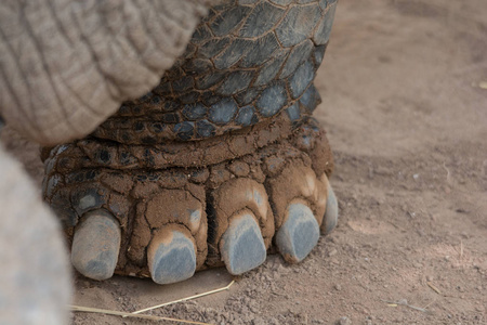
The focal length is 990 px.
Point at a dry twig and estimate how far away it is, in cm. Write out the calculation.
Pixel: (185, 299)
Endpoints: (132, 313), (234, 282)
Size in pixels = √((234 − 132)² + (313 − 282)²) = 107 px
Real size ≈ 5.0 cm
Depth = focal length × real size / size in pixels = 990 × 5.0 / 107 = 46.3 cm
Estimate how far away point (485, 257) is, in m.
0.511
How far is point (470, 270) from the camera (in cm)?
49.9
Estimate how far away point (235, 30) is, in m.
0.430
